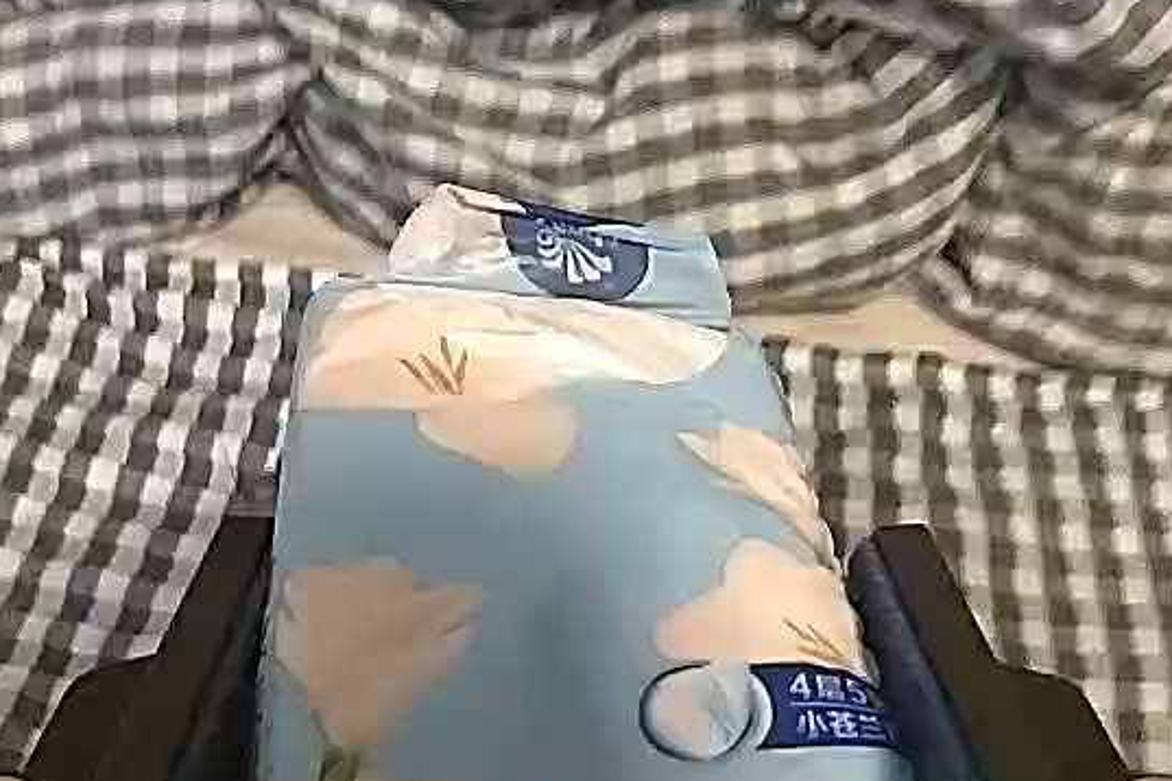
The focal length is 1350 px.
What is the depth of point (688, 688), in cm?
9.7
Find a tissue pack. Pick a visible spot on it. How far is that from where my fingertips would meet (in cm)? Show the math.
Where the fingertips would meet: pixel (569, 566), depth ≈ 13.1 cm
Tissue pack: pixel (568, 703), depth ≈ 9.5 cm
Forward = object depth - fingertip depth = 9.5 - 13.1 = -3.6 cm
Right of the fingertips ≈ 0.0 cm
Down from the fingertips ≈ 0.1 cm
Total distance = √(forward² + right² + down²) = √((-3.6)² + 0.0² + 0.1²) = 3.6 cm
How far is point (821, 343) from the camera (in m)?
0.483
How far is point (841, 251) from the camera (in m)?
0.463
